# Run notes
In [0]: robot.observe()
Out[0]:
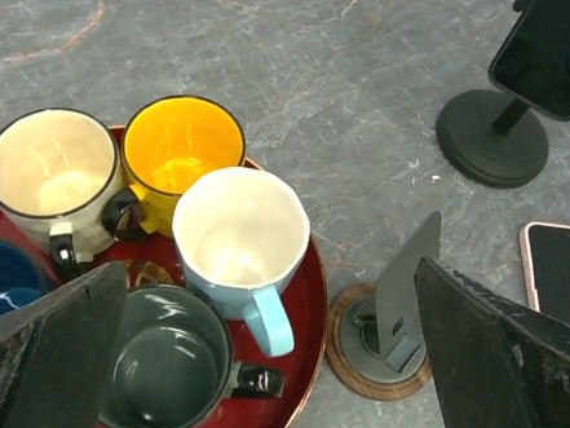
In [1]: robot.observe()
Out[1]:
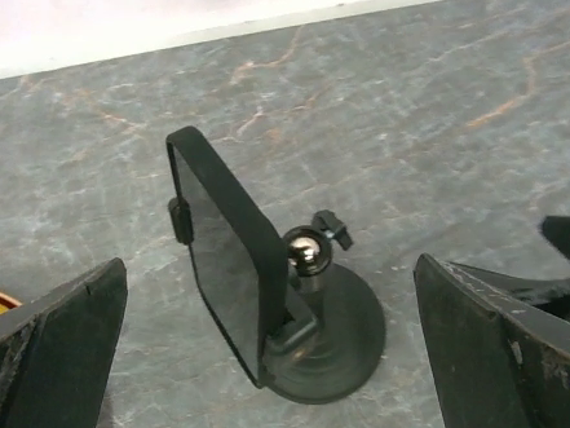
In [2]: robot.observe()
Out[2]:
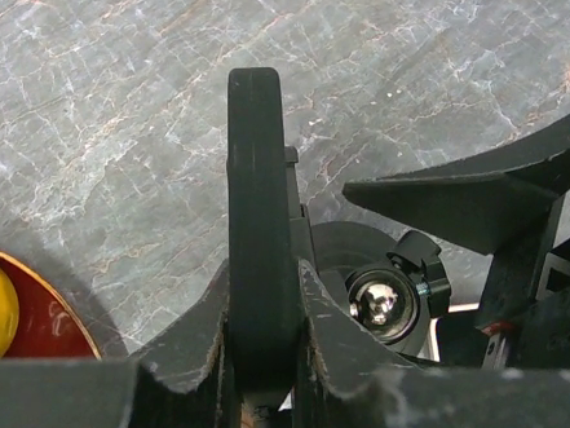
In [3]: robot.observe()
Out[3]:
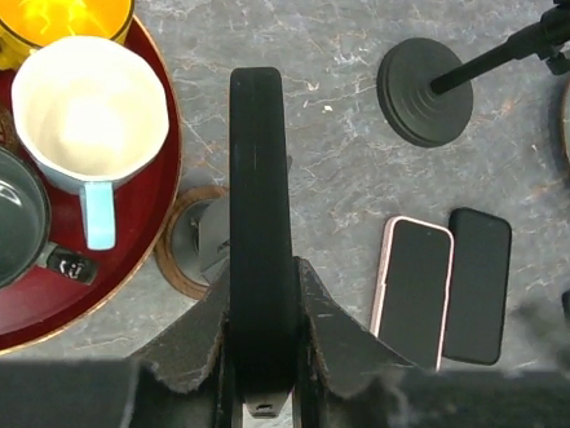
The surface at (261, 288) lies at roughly 10 centimetres from the camera.
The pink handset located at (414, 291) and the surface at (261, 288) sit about 40 centimetres from each other.
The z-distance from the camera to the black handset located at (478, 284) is 51 centimetres.
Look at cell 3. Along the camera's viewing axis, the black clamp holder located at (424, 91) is 50 centimetres out.
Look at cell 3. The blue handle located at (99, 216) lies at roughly 28 centimetres from the camera.
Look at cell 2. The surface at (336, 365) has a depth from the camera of 8 centimetres.
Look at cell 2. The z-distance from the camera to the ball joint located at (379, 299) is 17 centimetres.
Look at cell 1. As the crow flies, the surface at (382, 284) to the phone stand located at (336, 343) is 7 centimetres.
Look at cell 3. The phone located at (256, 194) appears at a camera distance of 11 centimetres.
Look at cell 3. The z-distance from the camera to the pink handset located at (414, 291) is 48 centimetres.
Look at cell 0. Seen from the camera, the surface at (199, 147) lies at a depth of 41 centimetres.
